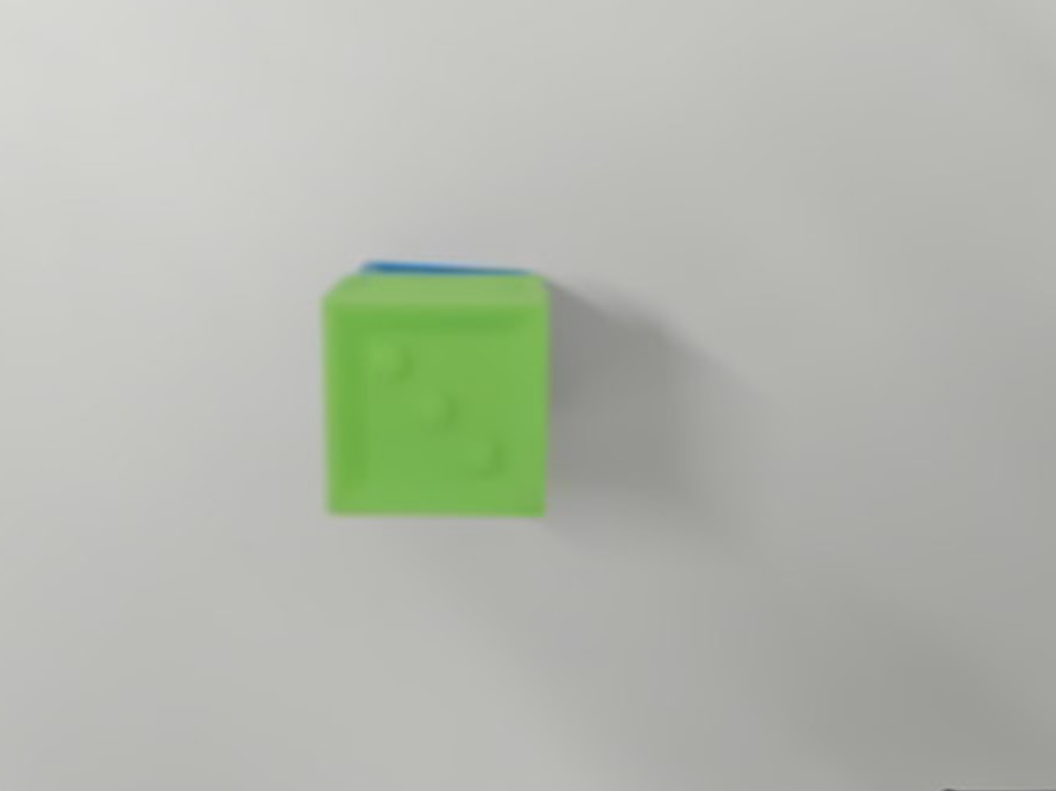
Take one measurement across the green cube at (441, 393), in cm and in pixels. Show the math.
True span ≈ 5.2 cm
Opposite edges: (327, 393), (546, 393)
Span in pixels = 546 − 327 = 219 px
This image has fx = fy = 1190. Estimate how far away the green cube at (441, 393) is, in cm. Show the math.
Depth = focal length × true span ÷ span in pixels = 1190 × 5.2 ÷ 219 = 28.3 cm
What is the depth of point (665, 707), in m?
0.42
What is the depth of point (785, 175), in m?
0.37
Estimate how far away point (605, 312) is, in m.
0.38
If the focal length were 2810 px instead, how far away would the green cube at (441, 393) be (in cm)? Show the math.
Depth = focal length × true span ÷ span in pixels = 2810 × 5.2 ÷ 219 = 66.7 cm
